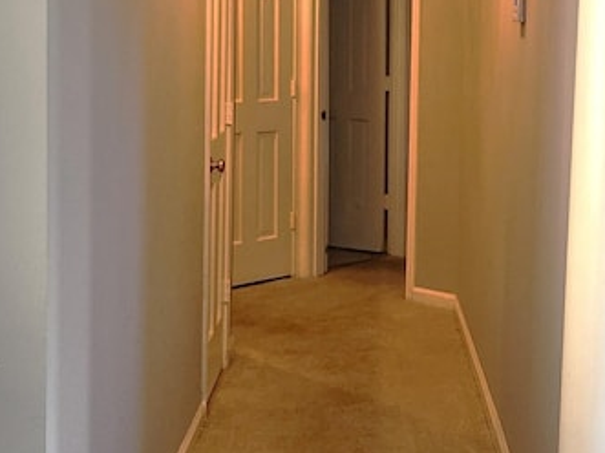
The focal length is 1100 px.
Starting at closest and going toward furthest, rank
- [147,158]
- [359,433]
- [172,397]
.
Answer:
[147,158] → [172,397] → [359,433]

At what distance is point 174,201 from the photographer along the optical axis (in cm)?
335

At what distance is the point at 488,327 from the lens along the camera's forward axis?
431 cm

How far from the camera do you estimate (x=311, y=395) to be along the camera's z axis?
4426 mm

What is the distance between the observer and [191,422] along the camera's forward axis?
3.82 m

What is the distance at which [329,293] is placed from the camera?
623cm

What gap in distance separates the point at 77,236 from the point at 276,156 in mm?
4275

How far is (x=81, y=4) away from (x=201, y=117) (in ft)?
5.90

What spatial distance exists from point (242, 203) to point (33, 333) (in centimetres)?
427

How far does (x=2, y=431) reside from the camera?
74.5 inches

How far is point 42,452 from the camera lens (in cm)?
190

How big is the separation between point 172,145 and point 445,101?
2957mm

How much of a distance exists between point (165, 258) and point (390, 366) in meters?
1.91

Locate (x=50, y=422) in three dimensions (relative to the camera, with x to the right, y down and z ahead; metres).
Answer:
(-0.45, 0.35, 1.95)

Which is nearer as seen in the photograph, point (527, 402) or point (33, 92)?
point (33, 92)

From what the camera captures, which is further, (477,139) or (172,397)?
(477,139)

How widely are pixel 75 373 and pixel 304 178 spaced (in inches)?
174

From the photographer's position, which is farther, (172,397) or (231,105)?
(231,105)

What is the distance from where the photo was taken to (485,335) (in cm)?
445

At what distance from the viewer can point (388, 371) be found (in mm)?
4789

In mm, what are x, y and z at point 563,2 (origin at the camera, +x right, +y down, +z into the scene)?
(631, -544, 2711)

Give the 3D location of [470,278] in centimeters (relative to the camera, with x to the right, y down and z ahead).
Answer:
(76, 24, 516)

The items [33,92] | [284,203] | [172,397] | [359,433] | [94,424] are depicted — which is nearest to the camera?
[33,92]
